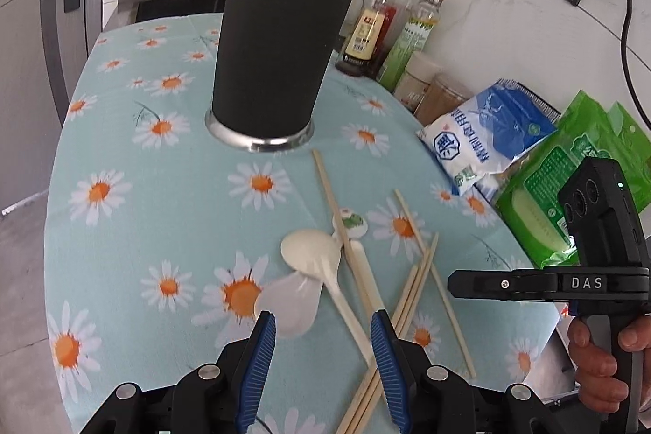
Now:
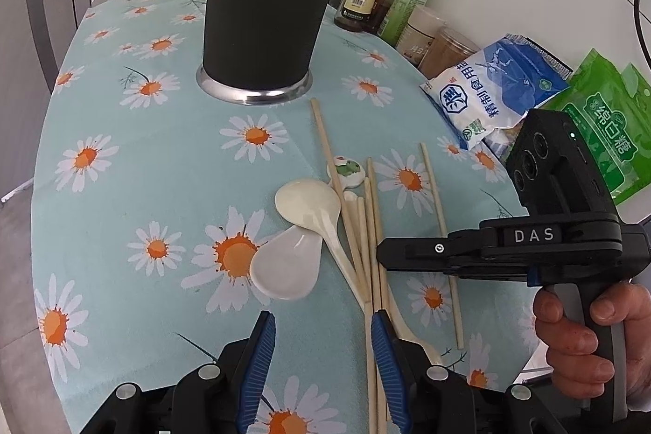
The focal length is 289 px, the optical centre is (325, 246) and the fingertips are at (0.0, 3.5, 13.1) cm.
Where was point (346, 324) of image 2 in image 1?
[343, 362]
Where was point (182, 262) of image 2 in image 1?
[193, 300]
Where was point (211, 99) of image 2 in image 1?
[219, 144]
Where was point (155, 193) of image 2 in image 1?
[167, 234]
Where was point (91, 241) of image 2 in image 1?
[105, 273]
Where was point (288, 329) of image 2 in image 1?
[289, 364]
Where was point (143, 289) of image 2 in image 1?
[155, 323]
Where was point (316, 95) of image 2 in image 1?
[317, 145]
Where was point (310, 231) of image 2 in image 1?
[311, 276]
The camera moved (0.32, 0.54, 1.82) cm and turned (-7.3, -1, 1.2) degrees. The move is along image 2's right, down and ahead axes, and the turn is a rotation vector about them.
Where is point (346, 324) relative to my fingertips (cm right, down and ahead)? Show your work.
Same point in image 1: (343, 362)
Lens distortion: small
Corrected for the turn = (343, 362) rotated by (7.3, 1, -1.2) degrees = (349, 321)
Disparity in x = 349 − 346 = 3 px, too small to triangulate
Depth ≈ 17.0 cm
Right of the camera = (x − centre x) × depth / focal length = (346 − 325) × 17.0 / 289 = 1.2 cm
Down from the camera = (y − centre y) × depth / focal length = (324 − 246) × 17.0 / 289 = 4.6 cm
From the fingertips = (right, down, depth) − fingertips = (1.2, 4.6, 17.0) − (0.0, 3.5, 13.1) = (1.2, 1.1, 3.9) cm
Between the fingers? no
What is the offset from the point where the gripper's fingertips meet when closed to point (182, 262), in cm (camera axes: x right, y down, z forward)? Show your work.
Same point in image 1: (193, 300)
Lens distortion: large, but it has little effect on this depth
Corrected for the turn = (193, 300) rotated by (7.3, 1, -1.2) degrees = (202, 265)
Disparity in x = 202 − 182 = 20 px
Pixels from centre = 202 − 325 = -123 px
Depth = (focal length × move right − pixels from centre × move ahead) / disparity = (289 × 0.32 − (-123) × 1.82) / 20 = (92.48 − (-223.86)) / 20 = 316.34 / 20 = 15.8 cm
Right of the camera ≈ -8.6 cm
Down from the camera ≈ 0.9 cm
From the fingertips = (right, down, depth) − fingertips = (-8.6, 0.9, 15.8) − (0.0, 3.5, 13.1) = (-8.6, -2.6, 2.7) cm
Between the fingers? no
